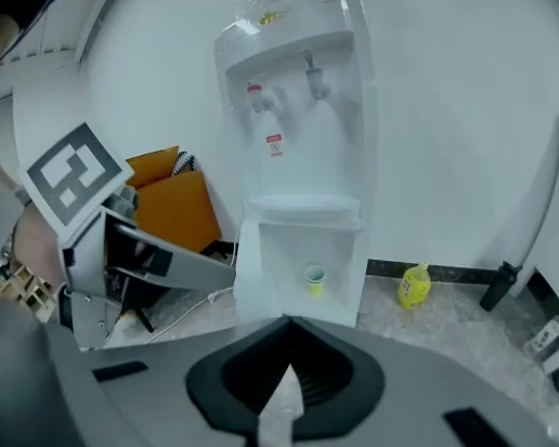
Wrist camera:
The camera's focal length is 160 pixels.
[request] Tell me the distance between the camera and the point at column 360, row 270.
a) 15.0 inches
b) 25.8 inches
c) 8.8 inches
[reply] a)
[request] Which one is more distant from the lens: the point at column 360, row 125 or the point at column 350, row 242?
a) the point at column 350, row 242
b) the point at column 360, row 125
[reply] a)
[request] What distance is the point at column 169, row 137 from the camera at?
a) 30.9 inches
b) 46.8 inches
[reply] a)
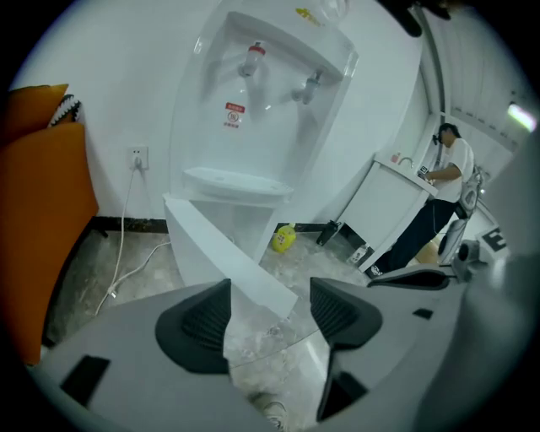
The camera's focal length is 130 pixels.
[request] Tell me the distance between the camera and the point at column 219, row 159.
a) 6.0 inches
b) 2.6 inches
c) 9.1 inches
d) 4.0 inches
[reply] c)
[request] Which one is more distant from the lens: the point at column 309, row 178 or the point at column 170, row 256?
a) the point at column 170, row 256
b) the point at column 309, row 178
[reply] b)
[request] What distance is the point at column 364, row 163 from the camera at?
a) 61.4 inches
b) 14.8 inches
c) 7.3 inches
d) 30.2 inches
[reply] d)
